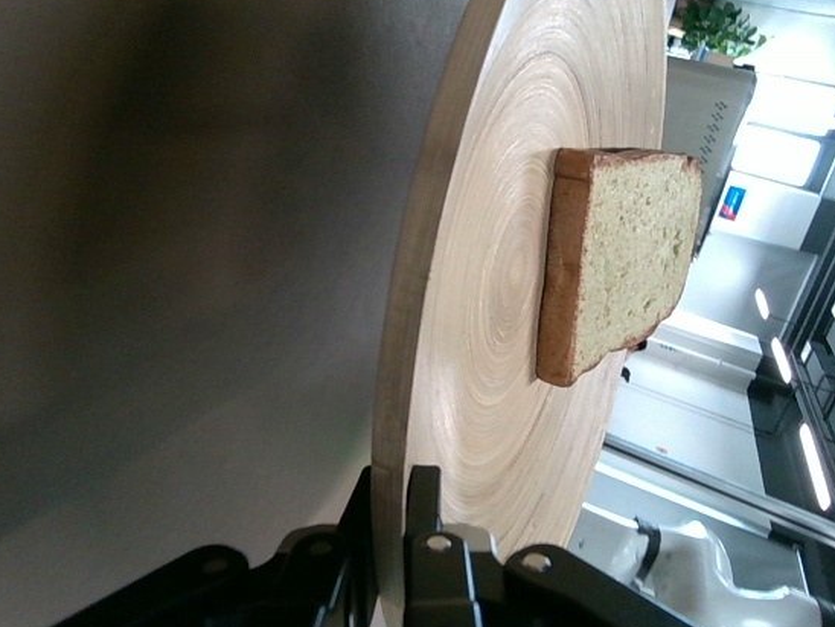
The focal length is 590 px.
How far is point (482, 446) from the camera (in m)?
0.20
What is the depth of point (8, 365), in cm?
13.3
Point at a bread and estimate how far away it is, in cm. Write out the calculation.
Position in the image: (625, 205)
Opposite edges: (611, 350), (630, 150)
Span in pixels = sqrt((630 - 611)**2 + (350 - 150)**2) = 201 px
Actual span ~ 8.6 cm
Distance = focal length * actual span / span in pixels = 590 * 8.6 / 201 = 25.2 cm
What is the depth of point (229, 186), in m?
0.18
